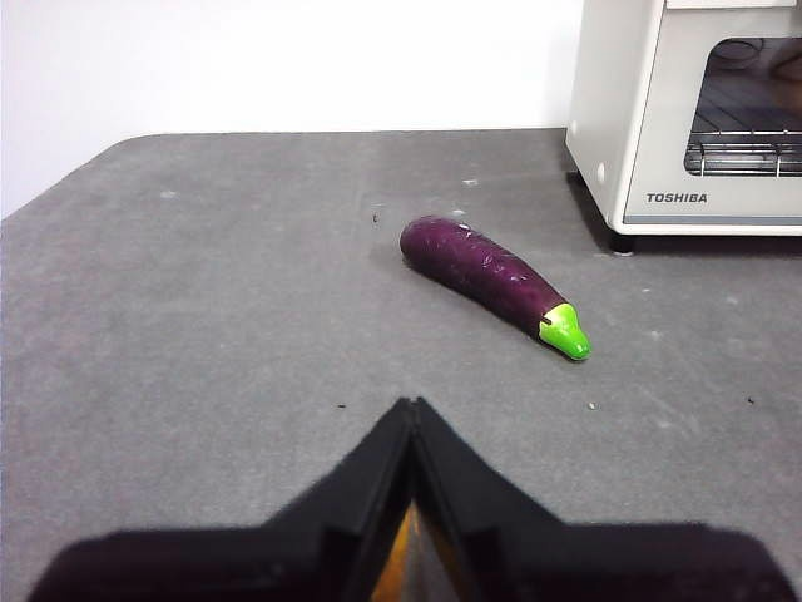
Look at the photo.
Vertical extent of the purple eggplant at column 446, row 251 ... 3.8 centimetres
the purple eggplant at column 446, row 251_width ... 3.8 centimetres
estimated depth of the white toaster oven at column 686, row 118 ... 36.9 centimetres
